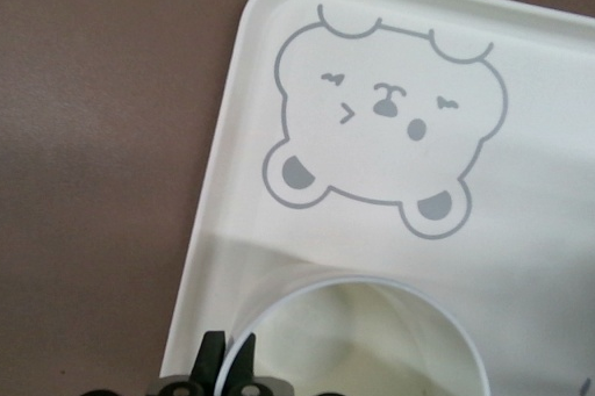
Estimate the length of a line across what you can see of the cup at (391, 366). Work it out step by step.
Real span ~ 8.5 cm
Edge pixels: (226, 357), (485, 372)
Apparent span = sqrt((485 - 226)**2 + (372 - 357)**2) = 259 px
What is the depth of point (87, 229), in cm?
20.9
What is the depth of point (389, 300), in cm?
19.8
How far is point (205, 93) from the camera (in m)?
0.205
